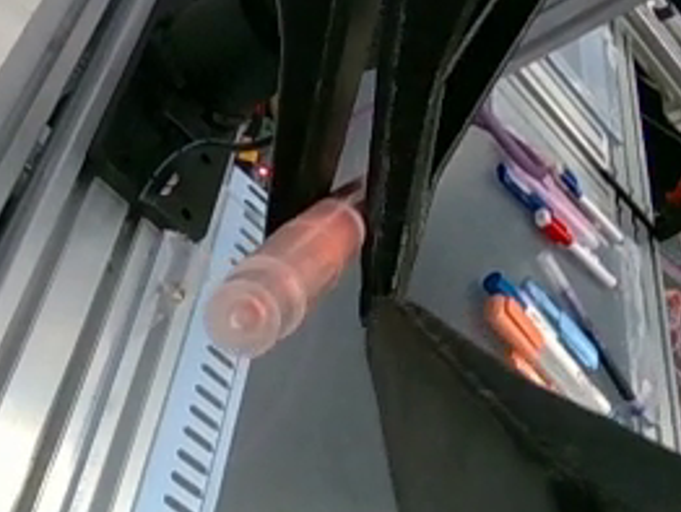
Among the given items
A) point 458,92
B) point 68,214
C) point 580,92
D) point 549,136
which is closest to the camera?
point 458,92

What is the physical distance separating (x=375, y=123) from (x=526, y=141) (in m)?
0.72

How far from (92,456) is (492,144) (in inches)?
19.67

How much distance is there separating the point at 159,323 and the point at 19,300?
0.07 m

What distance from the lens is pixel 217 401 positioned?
45.3cm

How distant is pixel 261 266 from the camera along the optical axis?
128 mm

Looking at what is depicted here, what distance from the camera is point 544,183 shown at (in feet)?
2.72

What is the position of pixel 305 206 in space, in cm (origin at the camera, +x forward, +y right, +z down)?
(15.9, -0.6, -0.8)

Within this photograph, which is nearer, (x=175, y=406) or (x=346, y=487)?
(x=175, y=406)

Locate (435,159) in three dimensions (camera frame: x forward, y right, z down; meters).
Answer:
(0.176, 0.015, -0.016)

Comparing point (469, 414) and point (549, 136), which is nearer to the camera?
point (469, 414)

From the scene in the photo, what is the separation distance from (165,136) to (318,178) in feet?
1.10

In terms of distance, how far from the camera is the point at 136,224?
0.46 m

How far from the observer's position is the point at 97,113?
1.508 feet

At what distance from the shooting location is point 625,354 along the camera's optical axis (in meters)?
0.84

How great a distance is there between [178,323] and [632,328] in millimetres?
531

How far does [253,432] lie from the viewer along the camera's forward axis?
466 millimetres

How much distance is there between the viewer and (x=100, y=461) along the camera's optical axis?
0.39 metres

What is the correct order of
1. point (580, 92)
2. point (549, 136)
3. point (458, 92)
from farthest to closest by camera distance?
1. point (580, 92)
2. point (549, 136)
3. point (458, 92)

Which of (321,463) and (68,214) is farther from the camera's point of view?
(321,463)

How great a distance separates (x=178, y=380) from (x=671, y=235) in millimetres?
738

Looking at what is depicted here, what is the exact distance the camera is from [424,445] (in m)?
0.12

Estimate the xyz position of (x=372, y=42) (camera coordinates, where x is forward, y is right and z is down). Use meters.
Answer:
(0.169, 0.005, -0.035)
